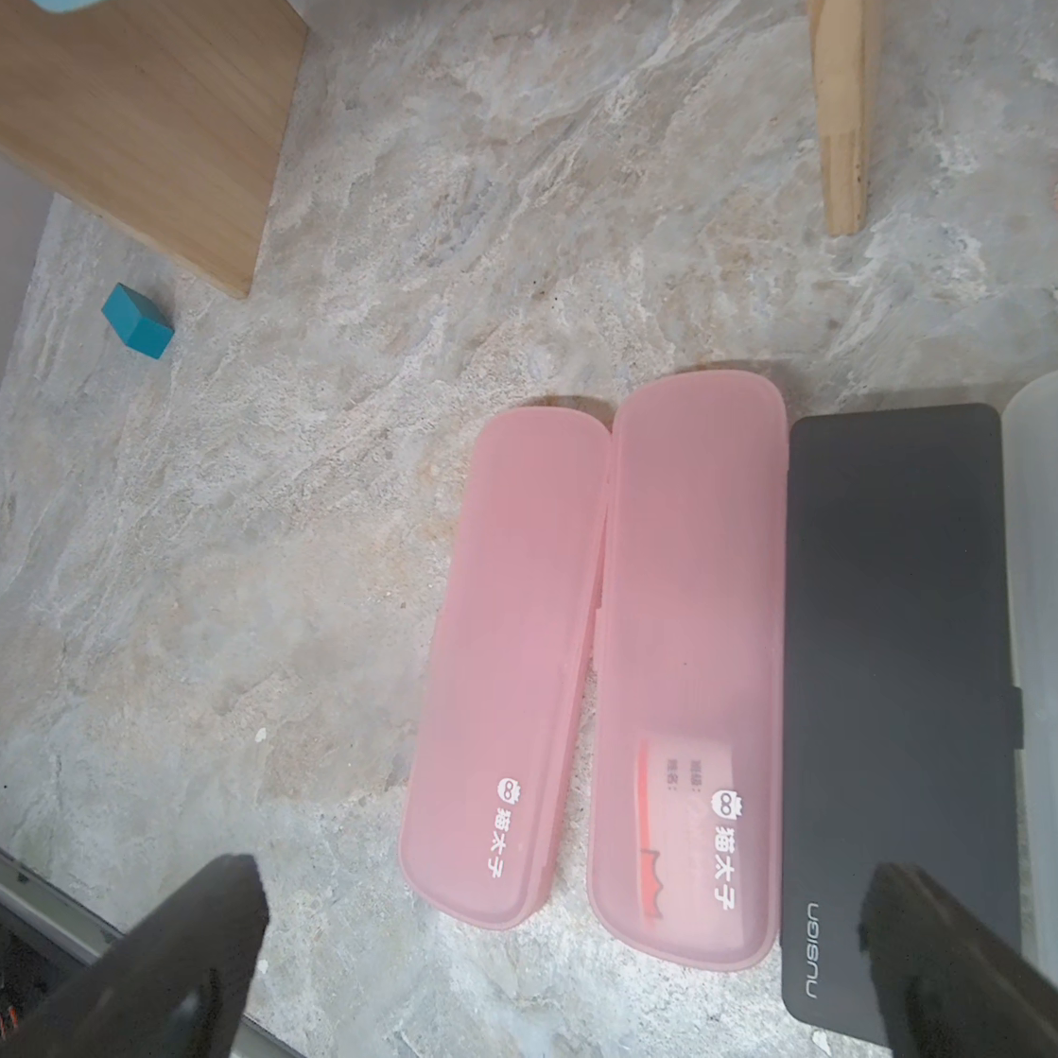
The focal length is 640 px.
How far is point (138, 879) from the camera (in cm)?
39.6
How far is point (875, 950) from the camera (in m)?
0.092
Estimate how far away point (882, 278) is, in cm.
26.5
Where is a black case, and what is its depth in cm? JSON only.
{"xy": [899, 693], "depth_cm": 21.9}
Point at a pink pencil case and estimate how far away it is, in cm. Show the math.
Pixel: (685, 858)
Edge pixels: (595, 666), (781, 672)
Size in pixels = √((781 - 595)² + (672 - 666)²) = 186 px
Physical size ≈ 7.7 cm
Depth = focal length × physical size / size in pixels = 640 × 7.7 / 186 = 26.5 cm
